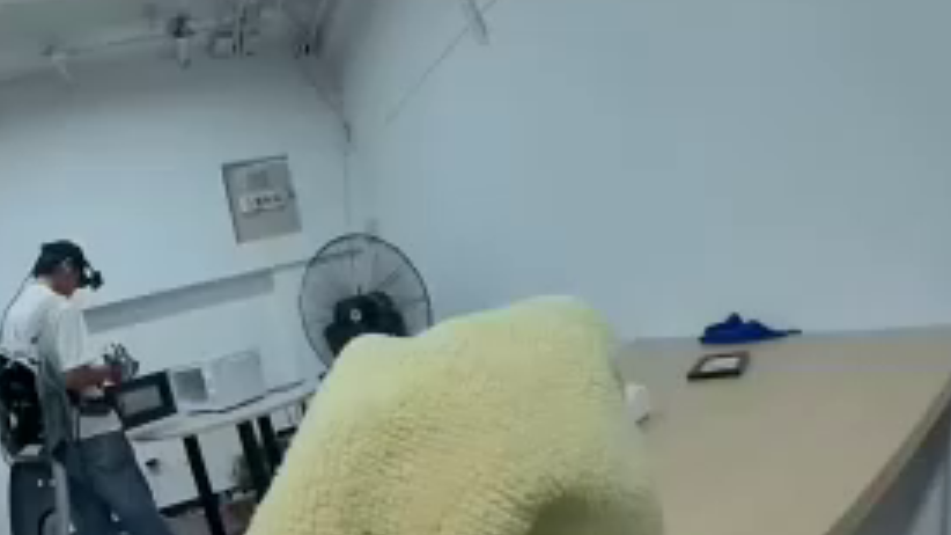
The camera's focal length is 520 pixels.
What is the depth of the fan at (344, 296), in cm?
280.0
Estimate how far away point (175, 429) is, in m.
2.226
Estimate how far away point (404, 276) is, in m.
2.851
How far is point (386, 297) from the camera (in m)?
2.840
